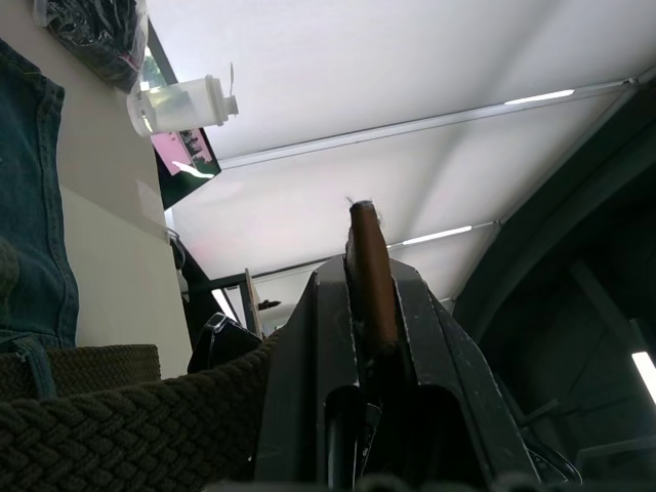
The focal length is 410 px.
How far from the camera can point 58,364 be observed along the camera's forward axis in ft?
0.752

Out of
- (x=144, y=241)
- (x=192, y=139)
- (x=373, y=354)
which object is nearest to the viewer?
(x=373, y=354)

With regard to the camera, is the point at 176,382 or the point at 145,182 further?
the point at 145,182

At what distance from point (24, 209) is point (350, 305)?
0.304 meters

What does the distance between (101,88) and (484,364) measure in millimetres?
582

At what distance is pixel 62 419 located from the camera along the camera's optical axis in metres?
0.075

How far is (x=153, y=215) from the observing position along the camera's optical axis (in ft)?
2.018

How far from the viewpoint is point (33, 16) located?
362 millimetres

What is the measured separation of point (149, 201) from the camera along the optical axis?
2.011 feet

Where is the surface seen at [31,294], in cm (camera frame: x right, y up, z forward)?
(-18.9, -3.3, 25.6)

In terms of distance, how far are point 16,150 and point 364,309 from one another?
0.327 meters

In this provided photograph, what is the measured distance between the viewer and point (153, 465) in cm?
7.8

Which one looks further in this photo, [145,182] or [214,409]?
[145,182]

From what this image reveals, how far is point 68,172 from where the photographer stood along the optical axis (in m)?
0.370

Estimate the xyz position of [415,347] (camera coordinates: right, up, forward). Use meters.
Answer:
(0.014, -0.016, 0.062)

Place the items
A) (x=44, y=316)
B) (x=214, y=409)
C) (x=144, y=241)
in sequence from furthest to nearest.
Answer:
(x=144, y=241) → (x=44, y=316) → (x=214, y=409)

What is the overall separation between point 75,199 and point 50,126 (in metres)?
0.068

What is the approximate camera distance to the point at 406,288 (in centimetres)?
7.4

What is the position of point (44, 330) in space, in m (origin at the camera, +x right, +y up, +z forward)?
(-0.188, -0.058, 0.267)

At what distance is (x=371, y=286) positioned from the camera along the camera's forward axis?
68 millimetres

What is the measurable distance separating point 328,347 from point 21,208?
0.305 meters

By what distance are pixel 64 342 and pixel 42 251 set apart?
68mm

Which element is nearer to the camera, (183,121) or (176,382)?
(176,382)
